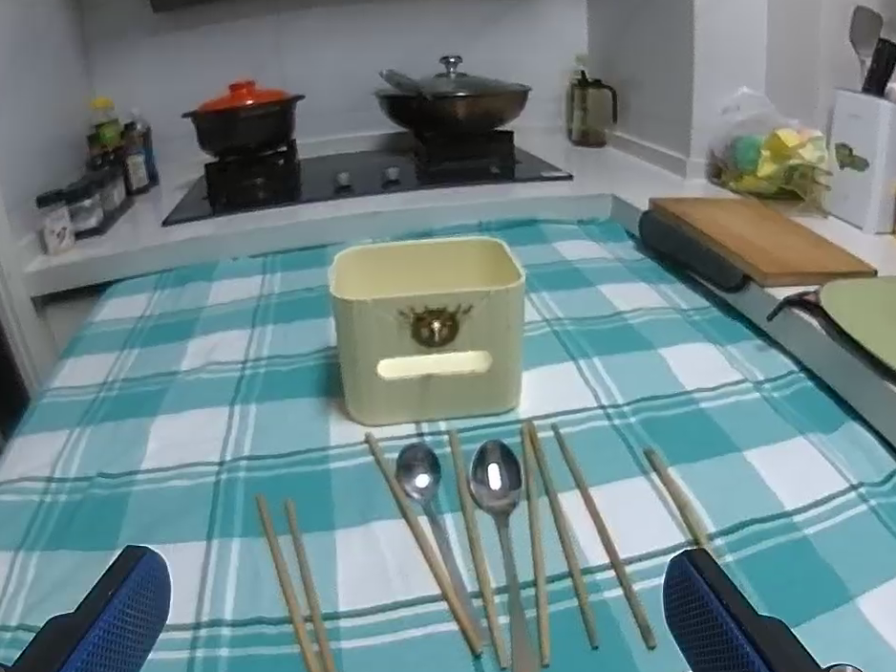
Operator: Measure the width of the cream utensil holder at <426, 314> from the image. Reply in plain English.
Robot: About 6.0 inches, judging by the image.
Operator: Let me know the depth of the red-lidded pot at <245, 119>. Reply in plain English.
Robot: 38.9 inches from the camera.
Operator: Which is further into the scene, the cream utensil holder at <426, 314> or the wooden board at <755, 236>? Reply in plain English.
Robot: That's the wooden board.
